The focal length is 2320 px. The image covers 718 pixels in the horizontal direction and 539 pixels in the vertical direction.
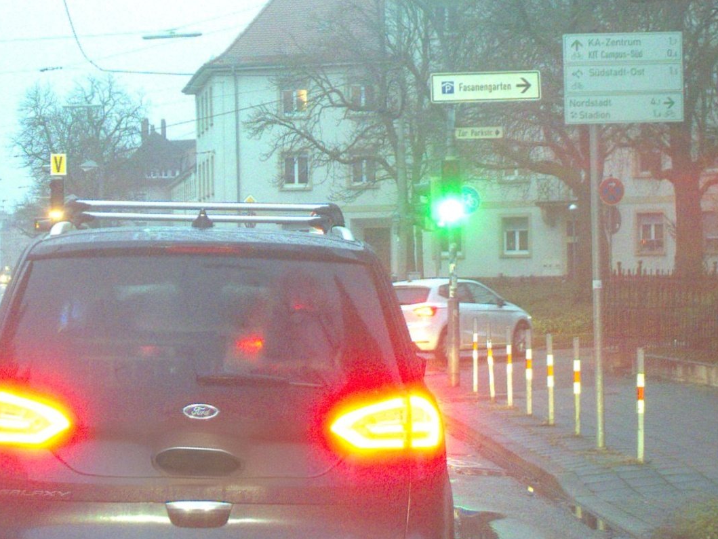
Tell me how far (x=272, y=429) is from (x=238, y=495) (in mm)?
241

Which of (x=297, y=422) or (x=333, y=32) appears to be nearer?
(x=297, y=422)

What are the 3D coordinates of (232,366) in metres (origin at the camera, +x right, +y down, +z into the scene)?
(-0.41, 0.32, 7.60)

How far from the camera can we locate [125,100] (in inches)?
1727

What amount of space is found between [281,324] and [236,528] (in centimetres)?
67

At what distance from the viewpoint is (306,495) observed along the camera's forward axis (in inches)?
300

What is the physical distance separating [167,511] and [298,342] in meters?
0.69

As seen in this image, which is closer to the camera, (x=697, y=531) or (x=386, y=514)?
(x=386, y=514)

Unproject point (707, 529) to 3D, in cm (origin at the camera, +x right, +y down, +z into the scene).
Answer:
(198, 146, 1324)

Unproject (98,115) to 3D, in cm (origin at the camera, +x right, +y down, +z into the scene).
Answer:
(-493, -291, 4390)

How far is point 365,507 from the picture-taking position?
7.59m

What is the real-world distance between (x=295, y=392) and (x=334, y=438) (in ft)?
0.90

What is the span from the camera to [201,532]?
748 centimetres

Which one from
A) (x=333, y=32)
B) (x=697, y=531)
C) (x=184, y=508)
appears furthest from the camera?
(x=333, y=32)

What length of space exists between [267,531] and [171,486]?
353 mm

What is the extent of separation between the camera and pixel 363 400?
7657 mm

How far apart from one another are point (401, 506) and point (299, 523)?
34 cm

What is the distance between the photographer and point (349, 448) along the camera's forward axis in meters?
7.53

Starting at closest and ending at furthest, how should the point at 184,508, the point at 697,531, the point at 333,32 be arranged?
the point at 184,508
the point at 697,531
the point at 333,32

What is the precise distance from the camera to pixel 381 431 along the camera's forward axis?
7.60m

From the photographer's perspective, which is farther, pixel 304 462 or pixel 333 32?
pixel 333 32

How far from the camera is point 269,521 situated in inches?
295

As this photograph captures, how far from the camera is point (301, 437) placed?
7.54 m
